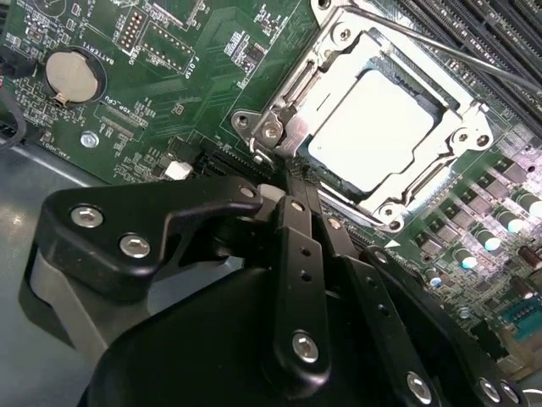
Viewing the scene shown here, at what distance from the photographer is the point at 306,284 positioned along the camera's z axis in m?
0.080

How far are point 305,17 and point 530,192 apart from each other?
0.139m

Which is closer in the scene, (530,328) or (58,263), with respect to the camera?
(58,263)

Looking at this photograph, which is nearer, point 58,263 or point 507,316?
point 58,263

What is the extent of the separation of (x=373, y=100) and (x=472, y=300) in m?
0.144

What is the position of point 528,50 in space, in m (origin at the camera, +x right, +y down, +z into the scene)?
(0.103, -0.060, 0.132)

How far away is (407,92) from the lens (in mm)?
137

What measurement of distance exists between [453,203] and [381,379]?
5.07 inches

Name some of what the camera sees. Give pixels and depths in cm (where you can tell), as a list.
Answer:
- socket (339, 207): 16.7 cm
- cover (461, 141): 14.5 cm
- thin wire lever (437, 45)
- chip (376, 128): 14.1 cm

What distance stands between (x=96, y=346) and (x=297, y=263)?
4.7cm

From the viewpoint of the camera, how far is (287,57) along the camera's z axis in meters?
0.135

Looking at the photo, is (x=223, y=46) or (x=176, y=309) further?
(x=223, y=46)

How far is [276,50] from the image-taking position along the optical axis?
13.3 cm

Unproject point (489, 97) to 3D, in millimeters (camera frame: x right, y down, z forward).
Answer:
(94, -45, 142)

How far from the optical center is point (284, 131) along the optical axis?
0.144m

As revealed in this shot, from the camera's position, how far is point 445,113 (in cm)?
13.9

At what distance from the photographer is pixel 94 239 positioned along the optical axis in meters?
0.067

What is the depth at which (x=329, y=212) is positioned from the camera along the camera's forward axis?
0.169 meters
